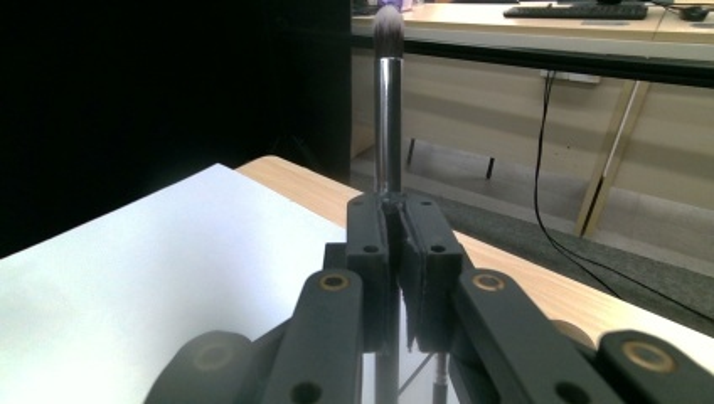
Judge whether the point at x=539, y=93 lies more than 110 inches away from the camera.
no
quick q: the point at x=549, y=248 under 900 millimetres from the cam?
no
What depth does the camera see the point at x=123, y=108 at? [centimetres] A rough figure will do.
About 79 centimetres from the camera.
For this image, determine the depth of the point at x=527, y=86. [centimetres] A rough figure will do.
Close to 123 centimetres.
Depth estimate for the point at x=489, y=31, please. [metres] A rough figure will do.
It's roughly 1.11 metres from the lens.
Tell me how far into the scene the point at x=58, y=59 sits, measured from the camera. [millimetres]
That's 684 millimetres.
